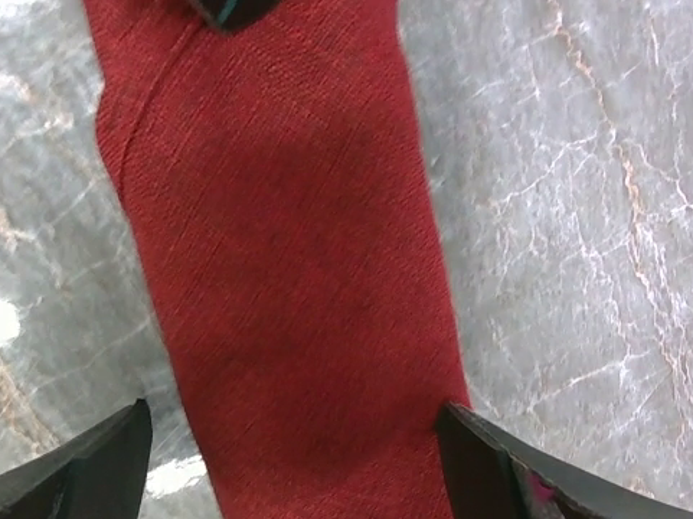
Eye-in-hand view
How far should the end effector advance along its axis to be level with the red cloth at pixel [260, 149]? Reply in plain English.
In the pointing direction, the distance still to close between the jaws and the red cloth at pixel [260, 149] is 1.3 inches.
